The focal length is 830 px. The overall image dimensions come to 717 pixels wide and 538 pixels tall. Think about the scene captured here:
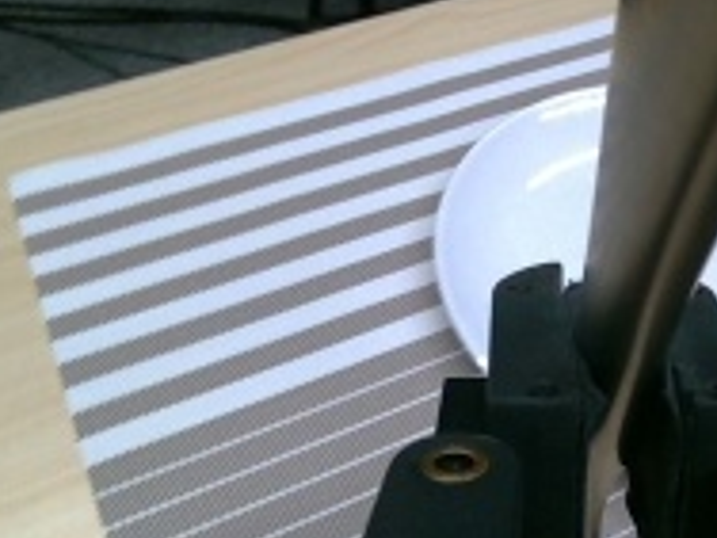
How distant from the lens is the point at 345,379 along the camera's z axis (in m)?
0.31

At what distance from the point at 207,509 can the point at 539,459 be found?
230 mm

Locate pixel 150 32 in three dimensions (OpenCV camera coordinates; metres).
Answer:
(-0.338, -0.397, 1.508)

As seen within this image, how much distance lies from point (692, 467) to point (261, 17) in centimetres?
152.3

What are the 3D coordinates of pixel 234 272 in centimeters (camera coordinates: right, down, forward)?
(-4.7, 0.2, 34.8)

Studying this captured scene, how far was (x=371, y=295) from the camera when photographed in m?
0.33

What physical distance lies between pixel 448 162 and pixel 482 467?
0.32 metres

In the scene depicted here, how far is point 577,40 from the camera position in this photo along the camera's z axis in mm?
428

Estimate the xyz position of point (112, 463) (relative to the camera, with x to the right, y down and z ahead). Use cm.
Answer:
(-8.1, 6.6, 30.1)

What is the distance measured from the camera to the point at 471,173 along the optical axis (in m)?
0.35

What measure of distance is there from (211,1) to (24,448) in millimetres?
1355

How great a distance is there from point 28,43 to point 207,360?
1336mm

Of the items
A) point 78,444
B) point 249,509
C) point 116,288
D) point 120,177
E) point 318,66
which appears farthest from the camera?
point 318,66

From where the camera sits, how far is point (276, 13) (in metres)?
1.52

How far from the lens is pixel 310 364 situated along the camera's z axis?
0.32 meters

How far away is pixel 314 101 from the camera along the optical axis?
41.1 cm

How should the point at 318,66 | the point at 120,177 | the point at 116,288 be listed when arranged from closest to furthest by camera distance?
the point at 116,288 < the point at 120,177 < the point at 318,66

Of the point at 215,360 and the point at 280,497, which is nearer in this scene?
the point at 280,497

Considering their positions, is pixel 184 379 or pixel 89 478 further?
pixel 184 379

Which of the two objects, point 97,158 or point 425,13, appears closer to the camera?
point 97,158

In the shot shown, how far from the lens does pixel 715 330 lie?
8.6 centimetres

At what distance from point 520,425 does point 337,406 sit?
23.3 centimetres

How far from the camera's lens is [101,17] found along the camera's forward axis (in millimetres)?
1540
